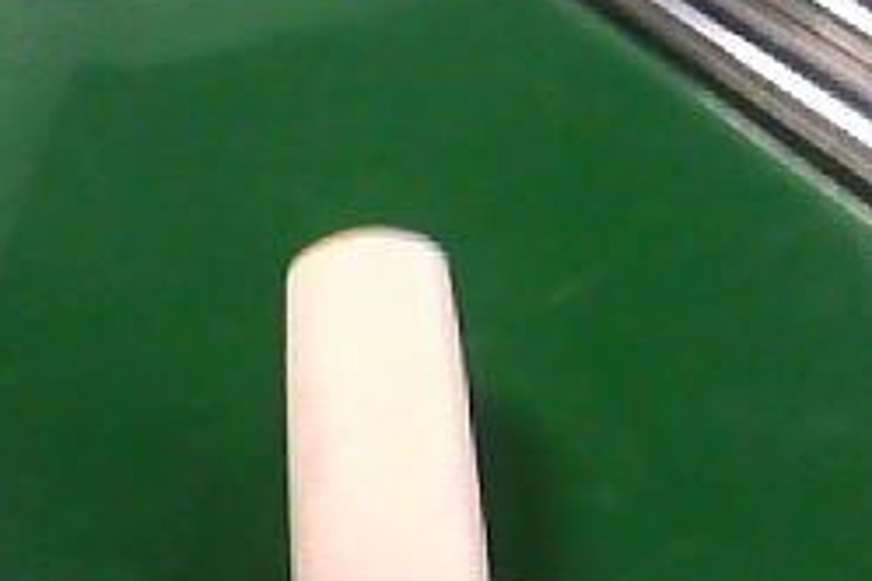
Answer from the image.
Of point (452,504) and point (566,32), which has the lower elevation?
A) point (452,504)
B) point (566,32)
B
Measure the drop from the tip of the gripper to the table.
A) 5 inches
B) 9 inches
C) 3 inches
B
